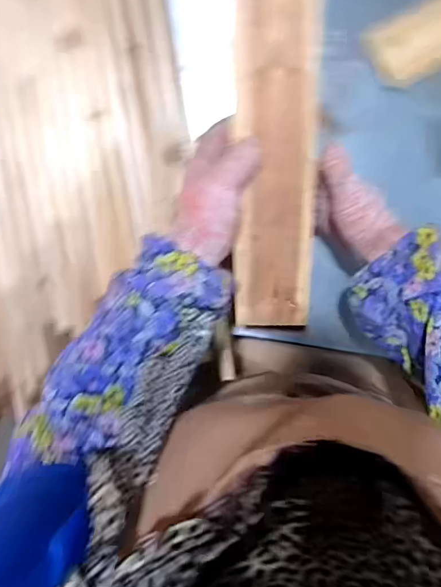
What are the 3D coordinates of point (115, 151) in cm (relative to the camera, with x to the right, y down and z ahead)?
(-12.5, -17.0, 50.7)

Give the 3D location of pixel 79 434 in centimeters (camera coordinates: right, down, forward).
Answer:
(-11.0, 10.7, 36.9)

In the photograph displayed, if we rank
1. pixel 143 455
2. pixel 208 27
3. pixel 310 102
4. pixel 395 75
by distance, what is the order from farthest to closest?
pixel 395 75 → pixel 208 27 → pixel 310 102 → pixel 143 455

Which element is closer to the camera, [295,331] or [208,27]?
[208,27]

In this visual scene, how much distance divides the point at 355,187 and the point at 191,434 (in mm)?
267

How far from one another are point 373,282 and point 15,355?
1.403ft

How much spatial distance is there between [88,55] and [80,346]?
33.1cm

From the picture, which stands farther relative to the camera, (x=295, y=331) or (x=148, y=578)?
(x=295, y=331)

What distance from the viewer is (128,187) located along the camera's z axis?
0.51 metres

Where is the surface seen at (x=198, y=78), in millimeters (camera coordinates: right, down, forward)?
(-26, -252, 485)

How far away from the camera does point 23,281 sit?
0.54 metres

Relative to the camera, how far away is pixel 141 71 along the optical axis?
0.49m

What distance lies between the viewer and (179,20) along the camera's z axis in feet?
1.55

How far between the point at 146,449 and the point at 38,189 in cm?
35.8

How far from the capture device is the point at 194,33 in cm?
47.7

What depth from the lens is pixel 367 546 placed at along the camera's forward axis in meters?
0.23

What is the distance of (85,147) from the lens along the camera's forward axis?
1.654 feet

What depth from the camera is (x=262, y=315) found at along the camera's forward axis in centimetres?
48.9

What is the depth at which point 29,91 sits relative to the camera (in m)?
0.49

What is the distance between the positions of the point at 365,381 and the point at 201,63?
527 mm

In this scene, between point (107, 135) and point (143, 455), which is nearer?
point (143, 455)

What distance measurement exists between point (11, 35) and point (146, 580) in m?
0.54

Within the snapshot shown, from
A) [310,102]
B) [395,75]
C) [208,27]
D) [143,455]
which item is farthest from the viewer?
[395,75]
